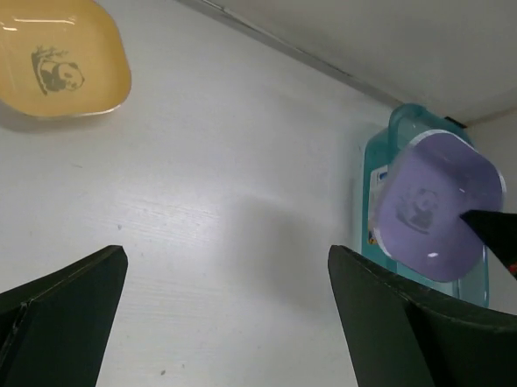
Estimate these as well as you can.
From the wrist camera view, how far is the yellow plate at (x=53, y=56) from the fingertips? Around 37.0 cm
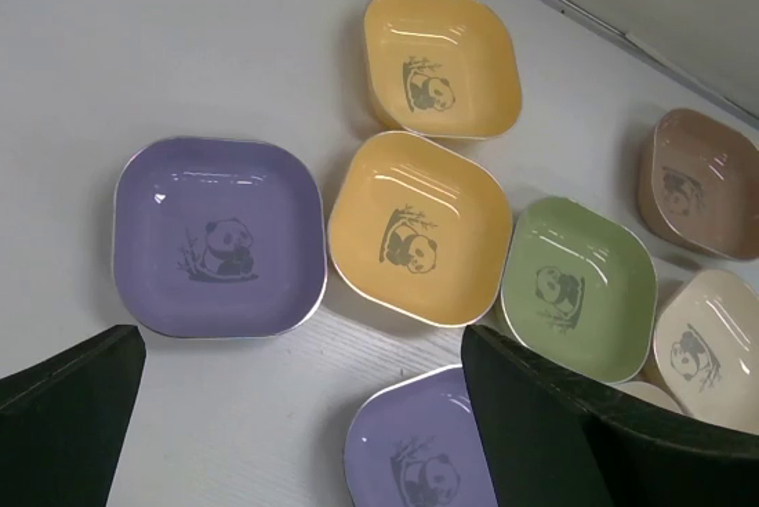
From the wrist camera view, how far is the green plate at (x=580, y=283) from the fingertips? Around 40.2 cm
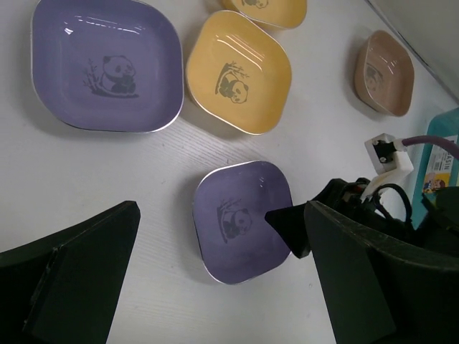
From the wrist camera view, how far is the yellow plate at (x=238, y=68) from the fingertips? Around 28.5 cm
